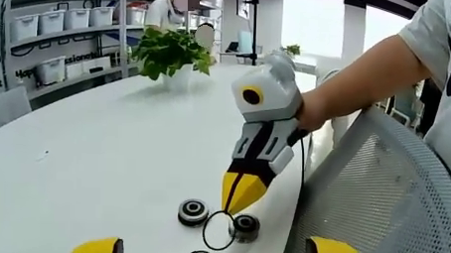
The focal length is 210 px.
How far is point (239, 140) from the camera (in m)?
0.28
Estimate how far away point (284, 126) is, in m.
0.24
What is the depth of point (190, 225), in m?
0.28
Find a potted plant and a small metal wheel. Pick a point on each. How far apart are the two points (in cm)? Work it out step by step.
Potted plant: at (169, 53), depth ≈ 81.1 cm
Small metal wheel: at (193, 215), depth ≈ 27.6 cm
Difference in the image plane ≈ 52.1 cm
Depth difference = 81.1 - 27.6 = 53.5 cm
Distance = sqrt(difference in the image plane^2 + depth difference^2) = sqrt(52.1^2 + 53.5^2) = 74.7 cm
